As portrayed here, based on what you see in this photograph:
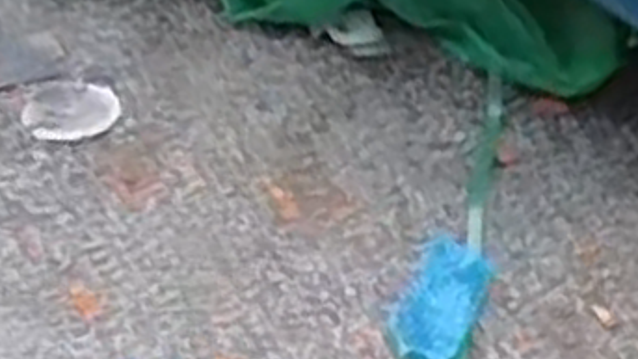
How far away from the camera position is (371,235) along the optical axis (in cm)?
157.5

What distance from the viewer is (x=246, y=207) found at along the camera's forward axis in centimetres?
160.5

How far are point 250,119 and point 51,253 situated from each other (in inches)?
12.59

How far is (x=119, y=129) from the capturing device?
67.09 inches

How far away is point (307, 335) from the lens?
1456 millimetres

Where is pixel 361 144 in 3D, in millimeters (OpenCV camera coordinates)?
(52, -43, 1691)

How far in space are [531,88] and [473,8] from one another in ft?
0.452

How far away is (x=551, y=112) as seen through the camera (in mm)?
1726

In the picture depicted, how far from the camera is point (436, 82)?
1.777 metres

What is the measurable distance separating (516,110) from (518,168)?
9.6 cm

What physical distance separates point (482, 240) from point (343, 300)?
0.187m

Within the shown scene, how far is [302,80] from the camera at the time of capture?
1.774m

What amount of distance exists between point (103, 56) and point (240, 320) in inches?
19.93

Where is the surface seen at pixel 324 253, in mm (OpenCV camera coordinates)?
(6, 83, 1554)

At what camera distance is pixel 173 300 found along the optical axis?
4.846 feet

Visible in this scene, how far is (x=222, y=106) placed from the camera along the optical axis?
1.725 metres

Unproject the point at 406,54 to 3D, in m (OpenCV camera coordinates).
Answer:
(0.114, -0.162, 1.811)
